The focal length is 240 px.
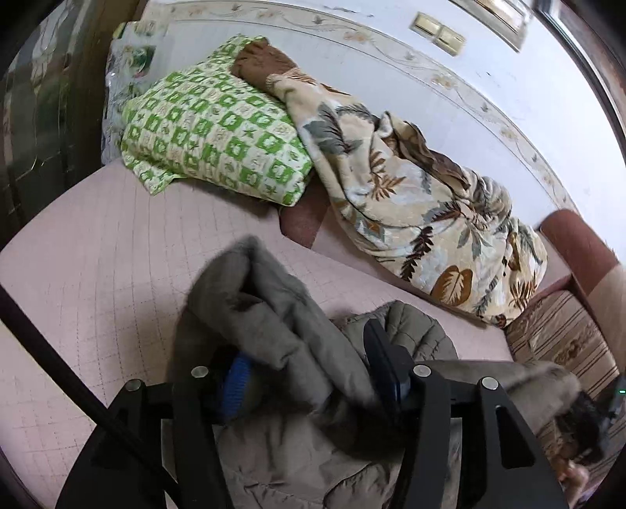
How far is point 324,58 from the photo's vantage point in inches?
21.34

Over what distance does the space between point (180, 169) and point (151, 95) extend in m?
0.236

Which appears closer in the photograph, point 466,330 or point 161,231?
point 161,231

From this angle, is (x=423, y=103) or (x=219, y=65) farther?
(x=423, y=103)

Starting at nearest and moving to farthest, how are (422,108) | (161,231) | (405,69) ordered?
(161,231) → (405,69) → (422,108)

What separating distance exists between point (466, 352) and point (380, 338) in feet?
1.927

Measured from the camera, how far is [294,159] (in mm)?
415

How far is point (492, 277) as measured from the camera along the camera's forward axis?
0.531 metres

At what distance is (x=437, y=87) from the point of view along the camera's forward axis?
53.1cm

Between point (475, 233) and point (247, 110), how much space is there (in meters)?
0.648

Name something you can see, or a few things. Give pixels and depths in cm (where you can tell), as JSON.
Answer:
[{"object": "pink quilted bed cover", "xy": [98, 274]}, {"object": "leaf-patterned beige blanket", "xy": [422, 203], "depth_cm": 52.1}, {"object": "grey-olive padded jacket", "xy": [274, 313]}, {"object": "green checked pillow", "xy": [211, 133], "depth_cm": 39.2}]

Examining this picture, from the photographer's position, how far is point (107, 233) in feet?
1.106

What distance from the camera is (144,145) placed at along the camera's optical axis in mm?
408

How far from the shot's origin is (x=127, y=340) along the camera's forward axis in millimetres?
246

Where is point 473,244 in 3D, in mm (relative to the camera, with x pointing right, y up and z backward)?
(437, 47, -546)

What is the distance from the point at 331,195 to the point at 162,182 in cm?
38.5

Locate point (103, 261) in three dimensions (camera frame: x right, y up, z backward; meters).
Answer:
(-0.358, 0.000, -0.301)

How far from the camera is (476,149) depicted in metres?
0.619
